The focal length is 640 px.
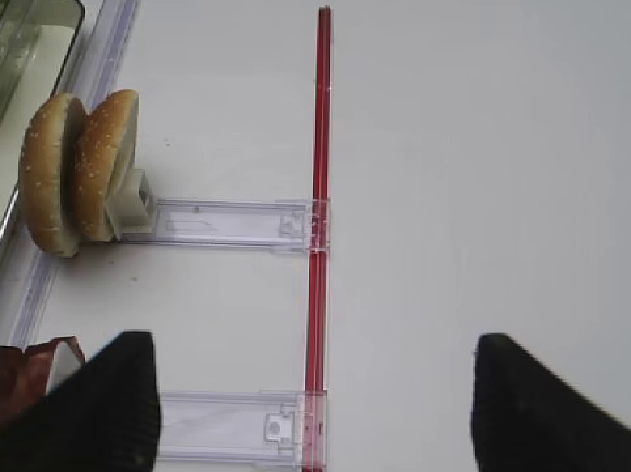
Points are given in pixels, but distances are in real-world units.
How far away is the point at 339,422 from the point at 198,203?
0.17 meters

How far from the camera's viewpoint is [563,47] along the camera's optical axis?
51.1cm

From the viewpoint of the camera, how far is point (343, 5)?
53.6 cm

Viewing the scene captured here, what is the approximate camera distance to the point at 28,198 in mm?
328

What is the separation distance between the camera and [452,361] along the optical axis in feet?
1.19

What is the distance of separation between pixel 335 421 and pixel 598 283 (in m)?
0.18

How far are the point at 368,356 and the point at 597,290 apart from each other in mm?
147

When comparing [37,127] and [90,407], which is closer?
[90,407]

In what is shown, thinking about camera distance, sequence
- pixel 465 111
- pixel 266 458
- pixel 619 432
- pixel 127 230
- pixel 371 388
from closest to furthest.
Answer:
pixel 619 432, pixel 266 458, pixel 371 388, pixel 127 230, pixel 465 111

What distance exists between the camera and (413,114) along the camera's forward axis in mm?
467

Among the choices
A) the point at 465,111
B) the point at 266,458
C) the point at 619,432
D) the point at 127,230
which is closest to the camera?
the point at 619,432

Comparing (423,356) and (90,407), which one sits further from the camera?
(423,356)

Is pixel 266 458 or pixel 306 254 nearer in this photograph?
pixel 266 458

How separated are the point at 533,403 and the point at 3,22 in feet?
1.51

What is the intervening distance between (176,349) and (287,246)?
0.301 feet

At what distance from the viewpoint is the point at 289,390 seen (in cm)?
34.9

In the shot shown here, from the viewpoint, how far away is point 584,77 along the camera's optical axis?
0.49 metres

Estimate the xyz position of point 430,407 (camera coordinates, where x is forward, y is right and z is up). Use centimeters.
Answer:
(34.6, 6.1, -9.1)

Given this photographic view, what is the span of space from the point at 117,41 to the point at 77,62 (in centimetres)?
4.2

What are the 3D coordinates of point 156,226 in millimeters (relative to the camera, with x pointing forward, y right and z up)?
(405, -101, 6)

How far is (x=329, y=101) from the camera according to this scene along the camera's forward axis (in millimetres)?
472

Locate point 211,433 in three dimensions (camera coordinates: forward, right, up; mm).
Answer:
(335, -53, -101)

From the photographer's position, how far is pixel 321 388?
0.35 metres
